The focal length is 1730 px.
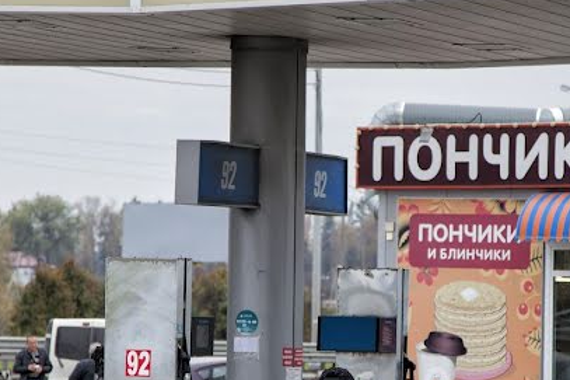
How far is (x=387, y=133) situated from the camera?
28.3m

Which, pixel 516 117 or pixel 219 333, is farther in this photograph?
pixel 219 333

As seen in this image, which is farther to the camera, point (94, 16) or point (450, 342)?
point (450, 342)

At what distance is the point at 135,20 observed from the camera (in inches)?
527

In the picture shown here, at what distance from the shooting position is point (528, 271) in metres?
27.3

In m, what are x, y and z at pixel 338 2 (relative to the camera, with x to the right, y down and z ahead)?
(0.37, -1.30, 12.06)

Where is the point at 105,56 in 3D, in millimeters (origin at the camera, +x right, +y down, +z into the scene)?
(-1629, -1208, 15938)

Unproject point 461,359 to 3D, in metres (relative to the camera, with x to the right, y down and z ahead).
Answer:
(2.84, 2.72, 27.63)

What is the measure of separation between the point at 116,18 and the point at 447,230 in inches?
604

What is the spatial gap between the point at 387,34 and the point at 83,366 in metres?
10.8

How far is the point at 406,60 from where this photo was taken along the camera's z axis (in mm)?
15787

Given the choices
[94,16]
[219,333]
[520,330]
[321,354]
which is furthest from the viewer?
[219,333]

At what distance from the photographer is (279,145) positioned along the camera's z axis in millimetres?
14238

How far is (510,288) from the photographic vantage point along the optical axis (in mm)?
27432

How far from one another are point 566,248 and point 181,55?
12.6m

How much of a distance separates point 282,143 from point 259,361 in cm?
180

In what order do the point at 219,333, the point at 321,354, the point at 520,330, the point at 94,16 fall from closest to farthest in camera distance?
the point at 94,16, the point at 321,354, the point at 520,330, the point at 219,333

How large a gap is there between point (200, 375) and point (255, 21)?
13625 millimetres

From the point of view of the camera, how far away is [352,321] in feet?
50.6

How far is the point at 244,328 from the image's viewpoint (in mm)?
14254

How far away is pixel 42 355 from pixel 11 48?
48.5 ft

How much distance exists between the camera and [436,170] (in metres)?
27.9

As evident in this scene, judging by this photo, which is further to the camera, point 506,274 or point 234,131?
point 506,274
